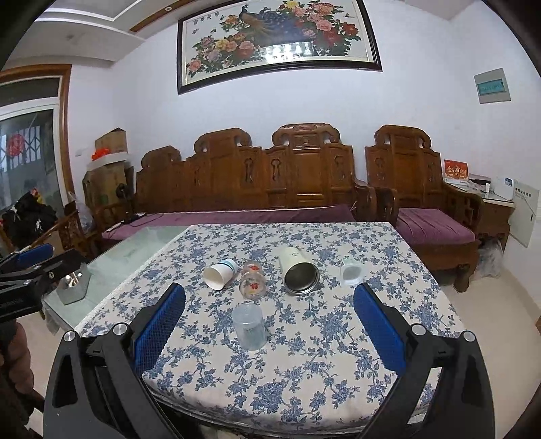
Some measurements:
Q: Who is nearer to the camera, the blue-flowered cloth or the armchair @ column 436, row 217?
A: the blue-flowered cloth
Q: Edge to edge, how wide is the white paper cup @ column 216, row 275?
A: roughly 61 mm
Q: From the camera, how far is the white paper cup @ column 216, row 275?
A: roughly 529 mm
